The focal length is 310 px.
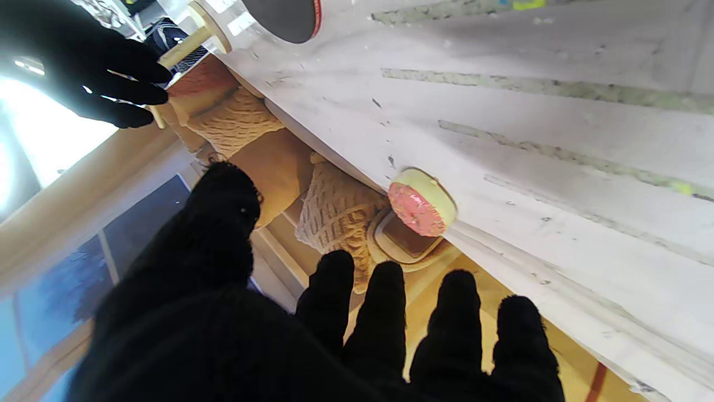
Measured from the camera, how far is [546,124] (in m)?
0.159

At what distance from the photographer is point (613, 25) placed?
0.107 meters

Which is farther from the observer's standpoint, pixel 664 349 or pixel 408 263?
pixel 408 263

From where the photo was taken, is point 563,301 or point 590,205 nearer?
point 590,205

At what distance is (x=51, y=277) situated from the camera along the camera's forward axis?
663mm

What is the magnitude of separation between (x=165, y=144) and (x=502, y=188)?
87.9 centimetres

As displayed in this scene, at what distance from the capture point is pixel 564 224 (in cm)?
20.7

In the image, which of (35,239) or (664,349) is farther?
(35,239)

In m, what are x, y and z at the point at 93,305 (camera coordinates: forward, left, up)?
(0.594, 0.517, -0.200)

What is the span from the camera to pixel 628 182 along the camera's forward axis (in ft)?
0.484

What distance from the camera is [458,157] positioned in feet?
0.807

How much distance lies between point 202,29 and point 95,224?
543mm

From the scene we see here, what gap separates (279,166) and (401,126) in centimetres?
46.4

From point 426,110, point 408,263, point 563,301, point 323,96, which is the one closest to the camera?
point 426,110

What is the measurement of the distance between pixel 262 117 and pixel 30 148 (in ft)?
13.302

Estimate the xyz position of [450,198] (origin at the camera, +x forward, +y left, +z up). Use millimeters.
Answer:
(313, -99, 6)

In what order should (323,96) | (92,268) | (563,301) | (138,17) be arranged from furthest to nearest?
(138,17), (92,268), (323,96), (563,301)

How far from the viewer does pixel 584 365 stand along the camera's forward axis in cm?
39.7

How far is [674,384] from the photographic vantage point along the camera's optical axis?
10.14 inches

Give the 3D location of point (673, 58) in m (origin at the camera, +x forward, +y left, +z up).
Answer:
(0.101, -0.108, 0.049)

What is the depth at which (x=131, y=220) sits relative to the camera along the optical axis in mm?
701

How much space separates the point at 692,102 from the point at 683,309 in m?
0.151

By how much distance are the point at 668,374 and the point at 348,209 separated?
453 millimetres
